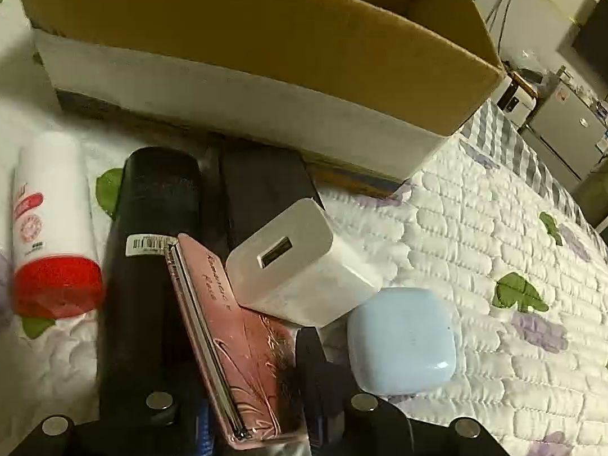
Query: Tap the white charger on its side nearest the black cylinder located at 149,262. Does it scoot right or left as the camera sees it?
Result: right
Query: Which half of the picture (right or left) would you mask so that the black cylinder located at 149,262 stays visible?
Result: right
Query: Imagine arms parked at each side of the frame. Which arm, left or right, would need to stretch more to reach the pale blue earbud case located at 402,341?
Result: left
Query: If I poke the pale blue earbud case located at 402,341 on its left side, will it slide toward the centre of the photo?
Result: no
